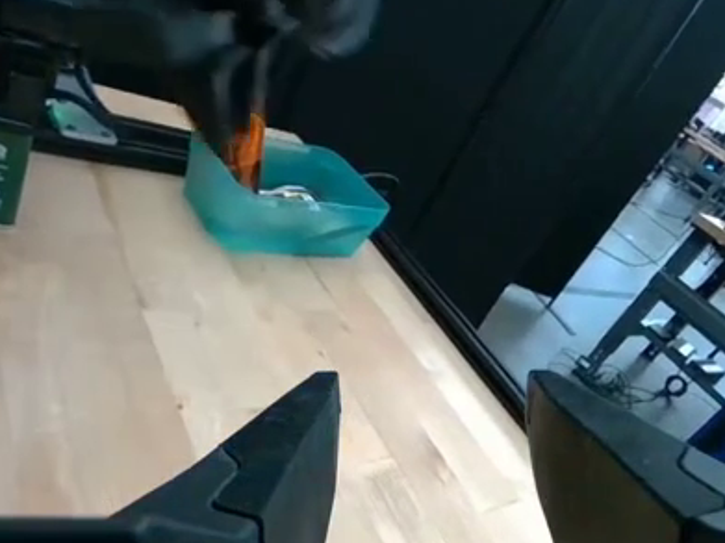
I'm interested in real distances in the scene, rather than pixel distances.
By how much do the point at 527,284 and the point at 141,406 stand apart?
2.824m

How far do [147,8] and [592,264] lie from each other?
4.191 m

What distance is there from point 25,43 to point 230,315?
26.8cm

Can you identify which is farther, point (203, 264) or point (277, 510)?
point (203, 264)

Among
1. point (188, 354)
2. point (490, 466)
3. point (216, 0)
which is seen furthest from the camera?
point (490, 466)

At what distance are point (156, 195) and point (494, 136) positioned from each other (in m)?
1.207

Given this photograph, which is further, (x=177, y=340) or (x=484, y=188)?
(x=484, y=188)

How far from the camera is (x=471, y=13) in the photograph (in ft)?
4.497

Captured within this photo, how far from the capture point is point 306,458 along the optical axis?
0.250ft

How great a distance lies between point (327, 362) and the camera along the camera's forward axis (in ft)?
1.585

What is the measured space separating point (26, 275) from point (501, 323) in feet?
8.234

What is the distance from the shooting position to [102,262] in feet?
1.499

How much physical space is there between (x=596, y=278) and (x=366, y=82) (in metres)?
2.975

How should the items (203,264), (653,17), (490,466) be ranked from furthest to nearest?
(653,17) → (203,264) → (490,466)

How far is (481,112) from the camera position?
5.056 feet

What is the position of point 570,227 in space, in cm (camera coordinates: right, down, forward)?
(99.3, -21.1, 284.5)

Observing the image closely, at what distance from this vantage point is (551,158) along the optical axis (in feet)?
5.691

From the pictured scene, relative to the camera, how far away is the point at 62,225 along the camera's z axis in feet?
1.538

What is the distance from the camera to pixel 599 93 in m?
1.647

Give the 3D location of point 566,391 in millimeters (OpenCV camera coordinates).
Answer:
(32, 19, 91)

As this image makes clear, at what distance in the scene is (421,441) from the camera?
454 millimetres

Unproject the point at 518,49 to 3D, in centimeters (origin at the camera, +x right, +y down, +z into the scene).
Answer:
(38.3, -54.6, 147.3)

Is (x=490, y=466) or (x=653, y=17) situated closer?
(x=490, y=466)
